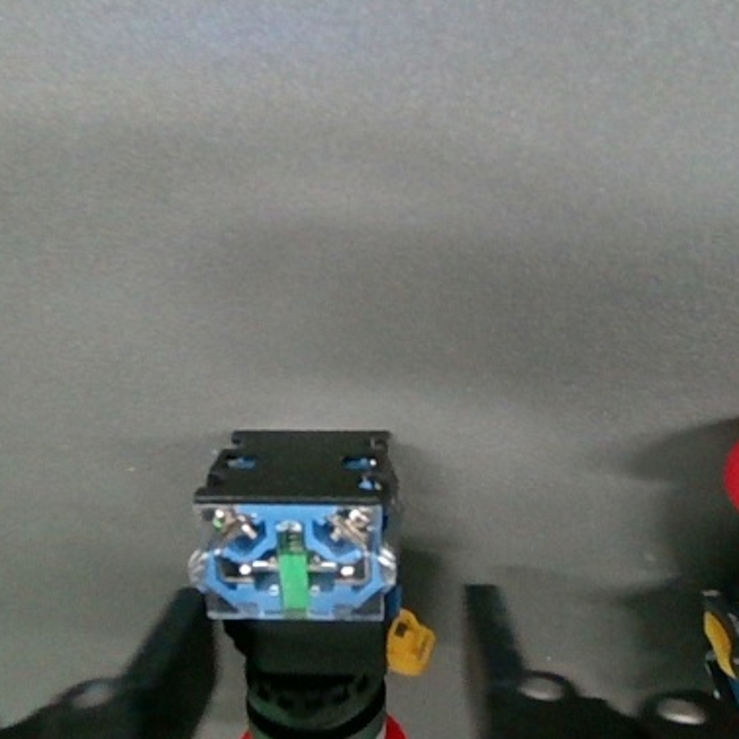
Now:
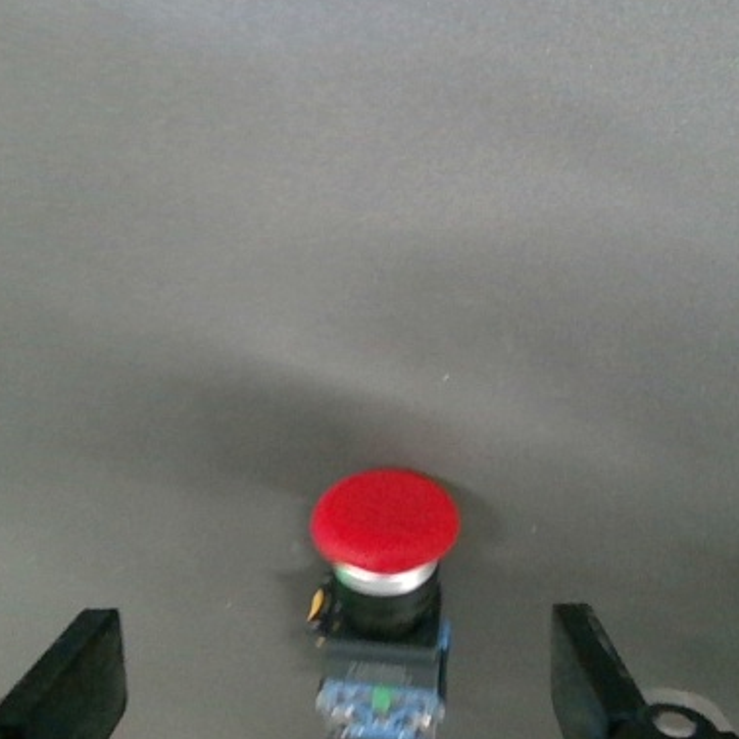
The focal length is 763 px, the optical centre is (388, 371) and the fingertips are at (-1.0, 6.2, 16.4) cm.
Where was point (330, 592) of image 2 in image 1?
[724, 612]
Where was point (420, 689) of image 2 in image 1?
out of view
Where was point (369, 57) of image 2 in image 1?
out of view
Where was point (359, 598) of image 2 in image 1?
out of view
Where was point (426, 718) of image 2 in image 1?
out of view
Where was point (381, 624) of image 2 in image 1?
out of view
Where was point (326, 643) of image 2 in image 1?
out of view
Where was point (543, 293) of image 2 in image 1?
out of view
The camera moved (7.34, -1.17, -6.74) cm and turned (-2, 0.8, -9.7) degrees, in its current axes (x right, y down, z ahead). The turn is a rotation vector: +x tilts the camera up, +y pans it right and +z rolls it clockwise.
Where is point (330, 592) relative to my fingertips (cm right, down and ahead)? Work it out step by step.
Same point in image 1: (724, 612)
Lens distortion: small
Without the rotation = (724, 612) rotated by (2, -0.8, 9.7) degrees = (665, 633)
Shift in x = 665 − 330 = 335 px
Pixels from centre = 665 − 388 = 277 px
Depth = (focal length × move right − pixels from centre × move ahead) ÷ shift = (763 × 7.34 − 277 × (-6.74)) ÷ 335 = (5600.42 − (-1866.98)) ÷ 335 = 7467.4 ÷ 335 = 22.3 cm
Right of the camera = (x − centre x) × depth ÷ focal length = (330 − 388) × 22.3 ÷ 763 = -1.7 cm
Down from the camera = (y − centre y) × depth ÷ focal length = (592 − 371) × 22.3 ÷ 763 = 6.5 cm
Offset = (right, down, depth) − fingertips = (-1.7, 6.5, 22.3) − (-1.0, 6.2, 16.4) = (-0.7, 0.3, 5.9) cm
Between the fingers? no
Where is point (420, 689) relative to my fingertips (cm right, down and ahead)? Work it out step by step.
Same point in image 1: out of view, so can't triangulate
Estimated depth ≈ 20.8 cm
Right of the camera = (x − centre x) × depth ÷ focal length = (420 − 388) × 20.8 ÷ 763 = 0.9 cm
Down from the camera = (y − centre y) × depth ÷ focal length = (689 − 371) × 20.8 ÷ 763 = 8.7 cm
Offset = (right, down, depth) − fingertips = (0.9, 8.7, 20.8) − (-1.0, 6.2, 16.4) = (1.9, 2.5, 4.4) cm
Between the fingers? no
